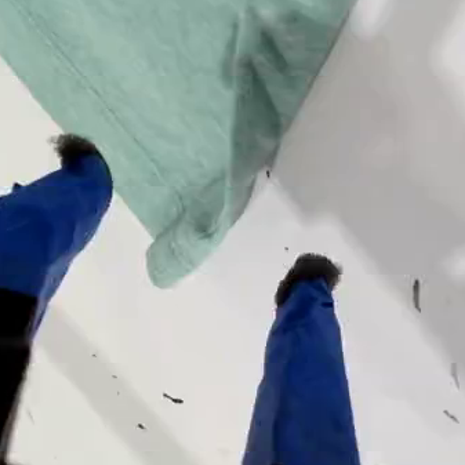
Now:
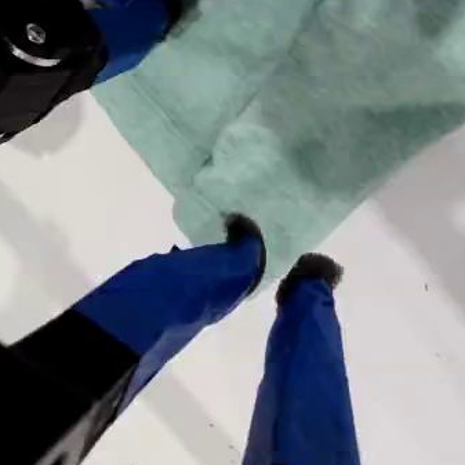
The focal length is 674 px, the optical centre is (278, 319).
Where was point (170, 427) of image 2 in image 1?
[57, 362]
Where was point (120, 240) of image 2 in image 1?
out of view
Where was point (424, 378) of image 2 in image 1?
[278, 278]
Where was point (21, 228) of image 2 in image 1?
out of view
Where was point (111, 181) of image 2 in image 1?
out of view
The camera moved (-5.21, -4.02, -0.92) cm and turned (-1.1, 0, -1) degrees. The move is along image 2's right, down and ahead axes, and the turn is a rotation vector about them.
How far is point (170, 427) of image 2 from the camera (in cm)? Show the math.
Match in image 1: (57, 362)
Lens distortion: small
Corrected for the turn = (57, 362) rotated by (1.1, 0, 1) degrees = (57, 345)
Shift in x = 57 - 170 = -113 px
Pixels from centre = 57 - 278 = -221 px
Depth = (focal length · move right - pixels from centre · move ahead) / shift = (674 · (-5.21) - (-221) · (-0.92)) / (-113) = (-3511.54 - 203.32) / (-113) = -3714.86 / (-113) = 32.9 cm
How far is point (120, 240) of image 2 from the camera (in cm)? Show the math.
Match in image 1: out of view, so can't triangulate
Estimated depth ≈ 28.9 cm
